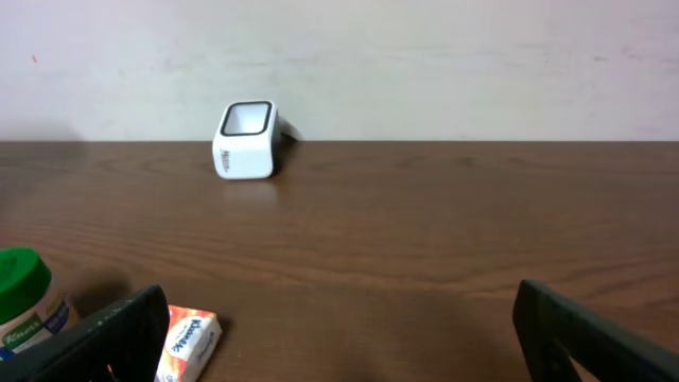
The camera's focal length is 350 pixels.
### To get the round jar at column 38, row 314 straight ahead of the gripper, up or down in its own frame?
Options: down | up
down

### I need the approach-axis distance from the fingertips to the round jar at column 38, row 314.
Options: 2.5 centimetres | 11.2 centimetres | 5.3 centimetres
11.2 centimetres

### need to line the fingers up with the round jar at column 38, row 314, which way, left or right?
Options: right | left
left

